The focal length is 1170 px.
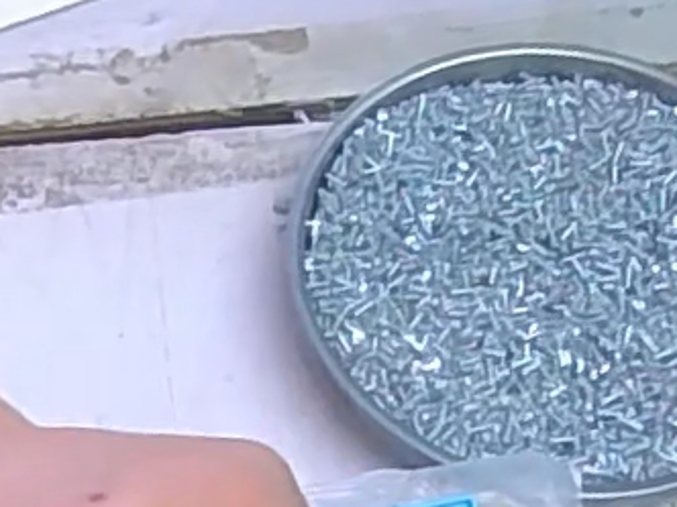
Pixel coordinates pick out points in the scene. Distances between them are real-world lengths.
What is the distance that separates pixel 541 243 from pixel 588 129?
0.039m

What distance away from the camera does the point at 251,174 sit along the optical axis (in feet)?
1.128

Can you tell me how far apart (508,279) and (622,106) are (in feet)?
0.212

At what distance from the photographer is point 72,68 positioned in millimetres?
358

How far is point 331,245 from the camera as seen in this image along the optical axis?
310mm

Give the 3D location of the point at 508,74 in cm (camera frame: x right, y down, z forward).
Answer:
(5.0, -5.2, 34.1)

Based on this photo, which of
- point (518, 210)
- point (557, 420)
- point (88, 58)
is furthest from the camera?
point (88, 58)

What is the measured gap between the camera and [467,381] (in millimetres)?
288

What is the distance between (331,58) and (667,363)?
0.463 ft

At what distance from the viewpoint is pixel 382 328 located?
0.976 ft

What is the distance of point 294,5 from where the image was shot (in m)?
0.378

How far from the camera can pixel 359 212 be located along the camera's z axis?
12.36 inches

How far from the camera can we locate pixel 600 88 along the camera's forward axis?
13.18 inches

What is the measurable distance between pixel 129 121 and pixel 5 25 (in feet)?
0.185

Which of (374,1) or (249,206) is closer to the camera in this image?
(249,206)

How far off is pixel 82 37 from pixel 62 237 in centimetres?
6.9

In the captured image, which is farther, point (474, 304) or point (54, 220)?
point (54, 220)

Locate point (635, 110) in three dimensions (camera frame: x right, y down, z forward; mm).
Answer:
(84, -40, 330)

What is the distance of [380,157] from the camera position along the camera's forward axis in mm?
320

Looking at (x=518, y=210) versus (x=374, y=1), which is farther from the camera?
(x=374, y=1)

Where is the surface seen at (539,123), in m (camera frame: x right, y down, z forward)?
(0.057, -0.037, 0.332)

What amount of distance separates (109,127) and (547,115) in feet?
0.420

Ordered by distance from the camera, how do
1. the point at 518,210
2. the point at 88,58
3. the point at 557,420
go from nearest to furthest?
the point at 557,420 < the point at 518,210 < the point at 88,58
